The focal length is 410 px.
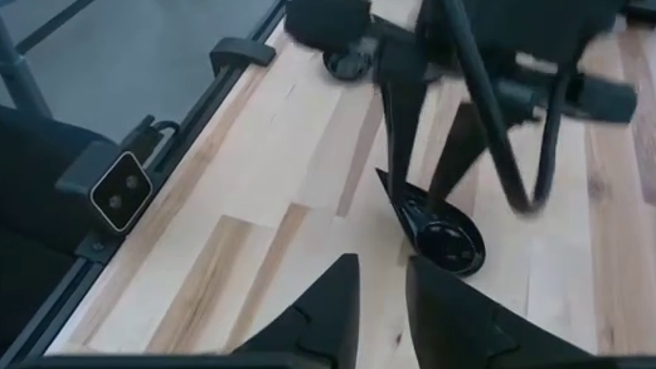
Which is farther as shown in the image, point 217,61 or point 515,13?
point 217,61

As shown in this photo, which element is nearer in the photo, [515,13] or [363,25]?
[515,13]

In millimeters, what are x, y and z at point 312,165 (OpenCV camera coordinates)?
(-12, -15, 338)

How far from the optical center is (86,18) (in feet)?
6.183

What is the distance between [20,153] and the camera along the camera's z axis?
2.220ft

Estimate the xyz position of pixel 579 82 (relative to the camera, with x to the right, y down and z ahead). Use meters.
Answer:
(0.129, -0.052, 0.204)

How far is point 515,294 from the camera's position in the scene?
265 mm

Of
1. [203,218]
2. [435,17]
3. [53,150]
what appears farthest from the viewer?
[53,150]

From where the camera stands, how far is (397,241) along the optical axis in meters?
0.292

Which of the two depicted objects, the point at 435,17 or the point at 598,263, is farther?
the point at 598,263

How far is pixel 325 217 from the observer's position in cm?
30.6

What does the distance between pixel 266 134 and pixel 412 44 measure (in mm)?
176

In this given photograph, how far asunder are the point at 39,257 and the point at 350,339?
0.625 metres

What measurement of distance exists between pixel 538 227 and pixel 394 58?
177 millimetres

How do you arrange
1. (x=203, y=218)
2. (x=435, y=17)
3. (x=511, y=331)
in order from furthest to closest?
(x=203, y=218)
(x=435, y=17)
(x=511, y=331)

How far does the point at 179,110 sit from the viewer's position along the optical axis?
0.376m

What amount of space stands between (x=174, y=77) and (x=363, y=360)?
5.239 ft

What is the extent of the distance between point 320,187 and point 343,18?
0.468ft

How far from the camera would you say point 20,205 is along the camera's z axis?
61.1 centimetres

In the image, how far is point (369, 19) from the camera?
0.710ft

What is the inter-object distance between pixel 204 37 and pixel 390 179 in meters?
1.765

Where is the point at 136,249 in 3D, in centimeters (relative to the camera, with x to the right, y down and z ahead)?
(-13.4, 4.6, 28.9)

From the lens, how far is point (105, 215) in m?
0.265
